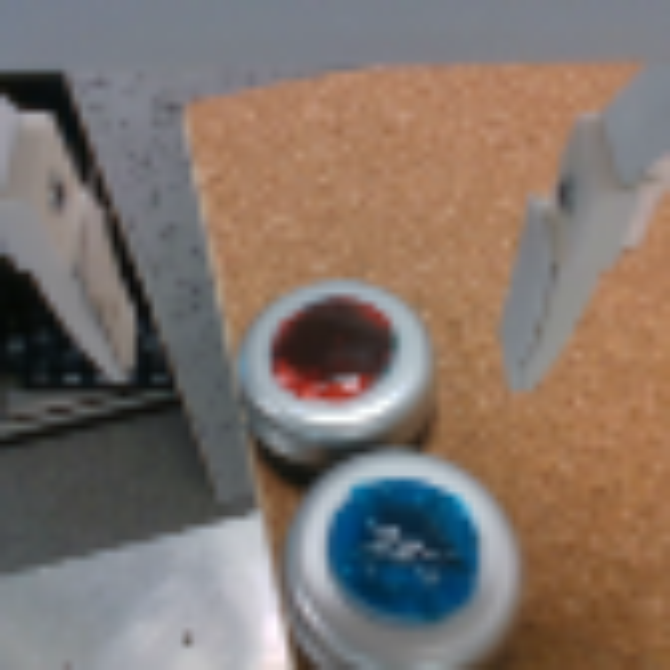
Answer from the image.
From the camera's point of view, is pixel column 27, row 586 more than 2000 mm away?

Nope.

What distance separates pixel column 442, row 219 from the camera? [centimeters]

36.8 cm.

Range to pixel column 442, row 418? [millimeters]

303 mm.

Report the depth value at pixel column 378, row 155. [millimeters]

398 mm.

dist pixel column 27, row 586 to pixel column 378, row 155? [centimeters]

54.4 cm.

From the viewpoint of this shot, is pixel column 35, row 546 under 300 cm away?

Yep.

